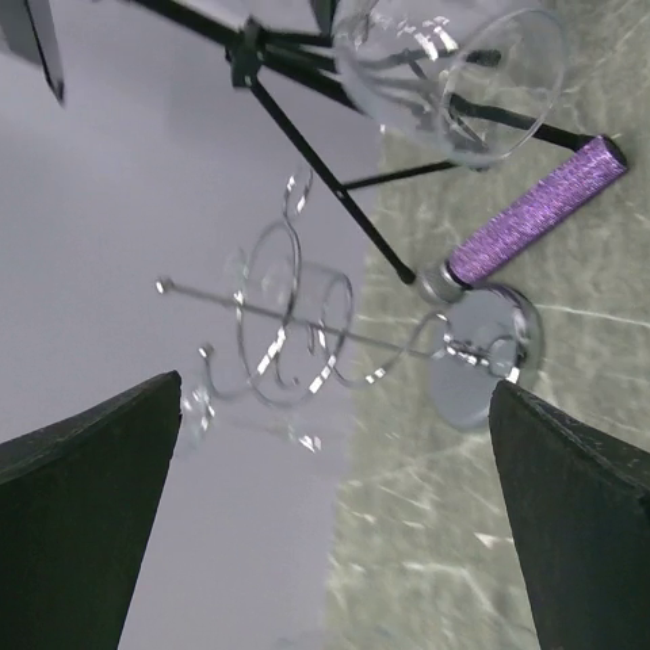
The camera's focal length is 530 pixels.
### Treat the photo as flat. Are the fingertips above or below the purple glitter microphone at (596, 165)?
Below.

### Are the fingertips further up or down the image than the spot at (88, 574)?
Up.

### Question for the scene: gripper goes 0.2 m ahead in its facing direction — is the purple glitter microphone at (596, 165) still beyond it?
Yes.

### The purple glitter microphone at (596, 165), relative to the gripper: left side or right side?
right

